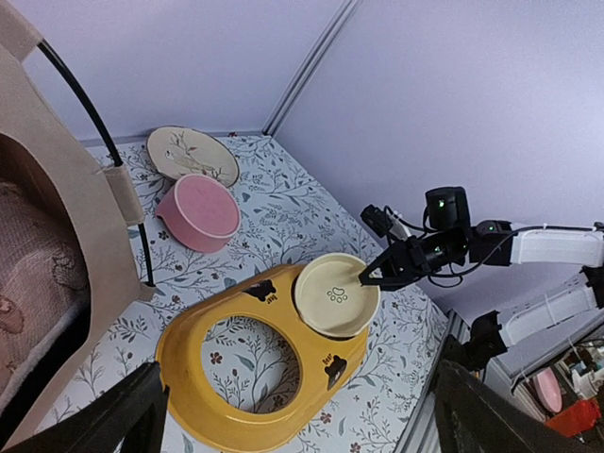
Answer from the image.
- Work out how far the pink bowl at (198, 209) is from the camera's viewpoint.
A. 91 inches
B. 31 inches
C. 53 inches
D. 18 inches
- D.
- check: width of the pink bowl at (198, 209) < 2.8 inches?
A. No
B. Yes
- A.
